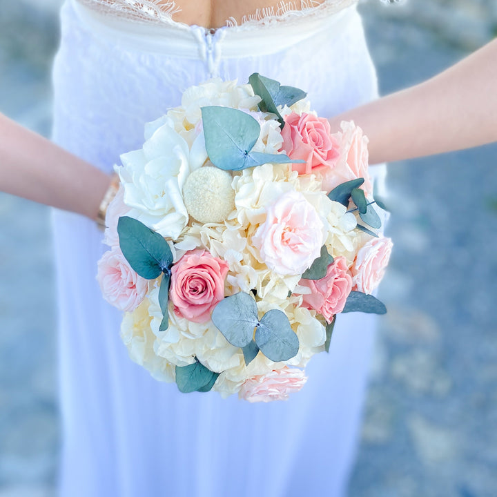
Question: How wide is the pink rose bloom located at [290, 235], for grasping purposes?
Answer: 0.059 m wide.

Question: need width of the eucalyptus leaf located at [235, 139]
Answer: 0.044 m wide.

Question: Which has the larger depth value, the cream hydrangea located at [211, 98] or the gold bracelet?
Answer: The farther one is the gold bracelet.

